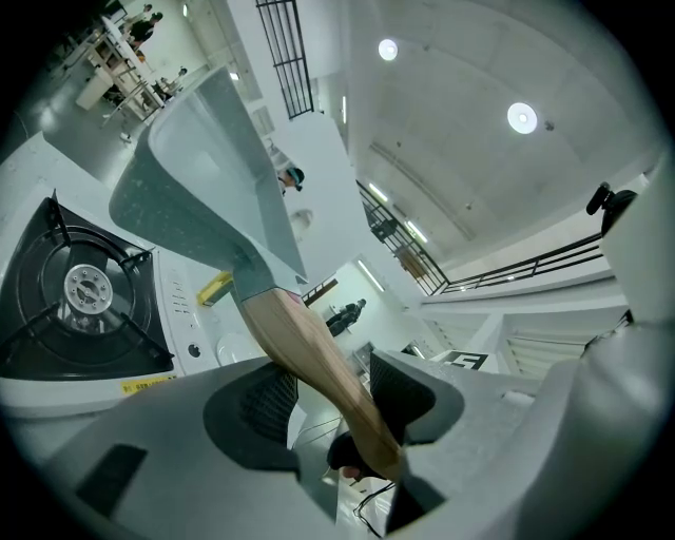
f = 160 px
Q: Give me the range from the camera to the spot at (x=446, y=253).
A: It's 5.931 m away.
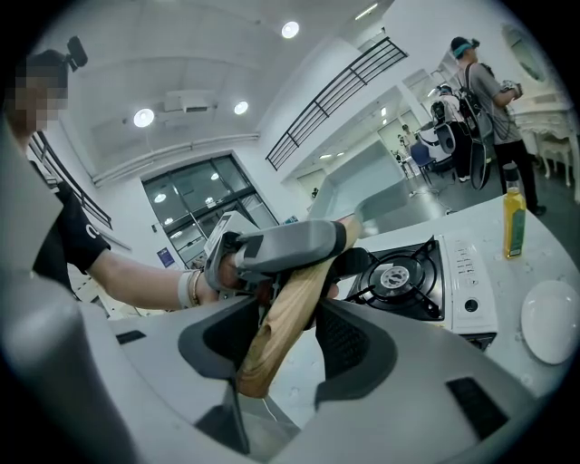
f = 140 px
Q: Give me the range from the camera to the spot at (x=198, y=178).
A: It's 4.236 m away.
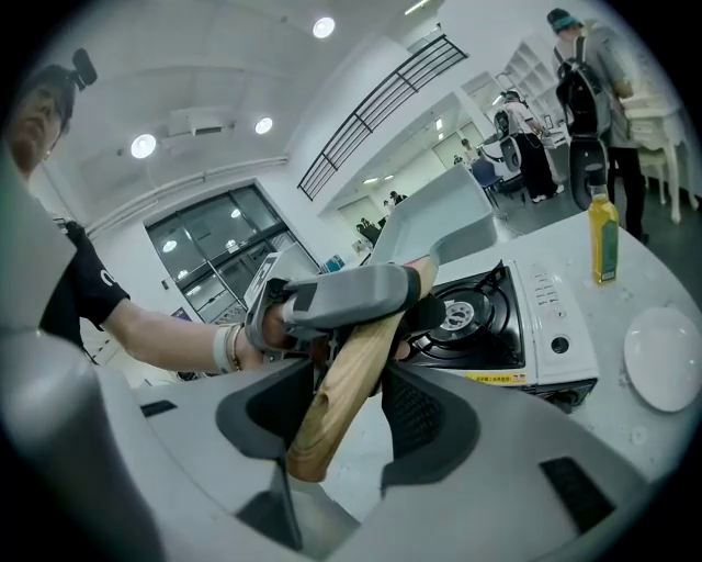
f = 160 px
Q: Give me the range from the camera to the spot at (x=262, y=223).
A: It's 4.693 m away.
